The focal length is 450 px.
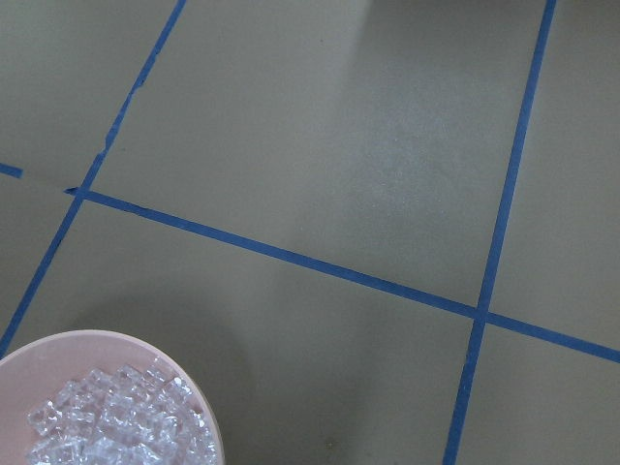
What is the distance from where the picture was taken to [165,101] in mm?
480

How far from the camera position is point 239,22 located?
50.7 cm

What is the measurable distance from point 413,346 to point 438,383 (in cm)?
3.6

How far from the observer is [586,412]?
367 mm

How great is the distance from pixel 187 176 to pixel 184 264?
0.091 m

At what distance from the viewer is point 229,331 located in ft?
1.322

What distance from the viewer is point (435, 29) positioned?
48.9 cm

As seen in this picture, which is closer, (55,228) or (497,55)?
(55,228)

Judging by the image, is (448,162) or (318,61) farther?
(318,61)

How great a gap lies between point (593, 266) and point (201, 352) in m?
0.359

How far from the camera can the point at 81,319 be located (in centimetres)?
41.3

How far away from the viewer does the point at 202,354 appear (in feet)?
1.306

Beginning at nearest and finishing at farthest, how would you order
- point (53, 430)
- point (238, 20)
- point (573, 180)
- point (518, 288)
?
point (53, 430) → point (518, 288) → point (573, 180) → point (238, 20)

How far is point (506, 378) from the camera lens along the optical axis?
1.241 feet

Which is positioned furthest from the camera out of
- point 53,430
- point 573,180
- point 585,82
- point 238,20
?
point 238,20

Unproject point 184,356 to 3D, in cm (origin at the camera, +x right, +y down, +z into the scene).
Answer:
(-11.3, 11.1, 39.8)

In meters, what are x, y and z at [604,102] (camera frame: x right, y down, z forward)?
(0.297, -0.131, 0.452)

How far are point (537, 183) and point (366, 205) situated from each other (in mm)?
164

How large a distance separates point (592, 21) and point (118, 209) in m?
0.537

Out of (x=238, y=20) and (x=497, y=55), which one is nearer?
(x=497, y=55)

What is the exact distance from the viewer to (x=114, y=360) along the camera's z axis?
35.8 cm

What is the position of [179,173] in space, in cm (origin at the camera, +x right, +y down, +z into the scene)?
(-13.3, -5.8, 45.3)

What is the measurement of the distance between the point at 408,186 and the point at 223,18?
287 millimetres
